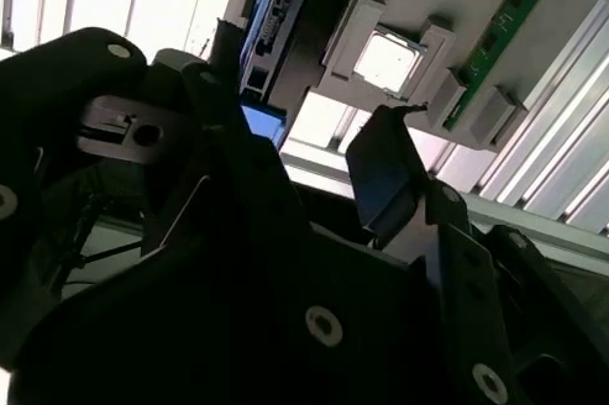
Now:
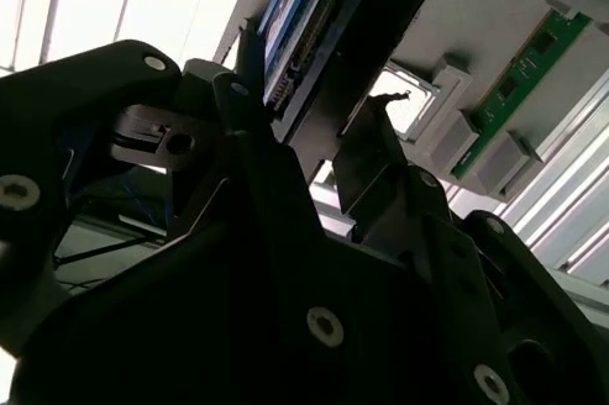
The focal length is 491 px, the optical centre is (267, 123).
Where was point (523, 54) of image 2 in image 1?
[502, 11]
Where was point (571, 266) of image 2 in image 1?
[569, 216]
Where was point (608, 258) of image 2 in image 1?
[603, 207]
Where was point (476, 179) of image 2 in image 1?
[468, 134]
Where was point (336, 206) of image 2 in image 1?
[341, 170]
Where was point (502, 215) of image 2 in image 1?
[498, 169]
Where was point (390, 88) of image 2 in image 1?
[381, 50]
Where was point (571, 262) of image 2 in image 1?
[569, 212]
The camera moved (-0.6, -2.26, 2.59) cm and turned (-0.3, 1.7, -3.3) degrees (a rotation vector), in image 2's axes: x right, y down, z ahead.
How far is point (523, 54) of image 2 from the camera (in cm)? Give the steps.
In image 1: (502, 11)
Lens distortion: small
Corrected for the turn = (502, 11) rotated by (0.3, -1.7, 3.3) degrees = (491, 23)
Parallax in x = 491 - 523 = -32 px
Pixels from centre = 491 - 267 = 224 px
Depth = (focal length · move right - pixels from centre · move ahead) / parallax = (491 · (-0.6) - 224 · 2.59) / (-32) = (-294.6 - 580.16) / (-32) = -874.76 / (-32) = 27.3 cm
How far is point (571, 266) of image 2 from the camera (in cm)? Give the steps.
In image 1: (569, 216)
Lens distortion: small
Corrected for the turn = (569, 216) rotated by (0.3, -1.7, 3.3) degrees = (543, 228)
Parallax in y = 228 - 266 = -38 px
Pixels from centre = 228 - 123 = 105 px
Depth = (focal length · move down - pixels from centre · move ahead) / parallax = (491 · (-2.26) - 105 · 2.59) / (-38) = (-1109.66 - 271.95) / (-38) = -1381.61 / (-38) = 36.4 cm
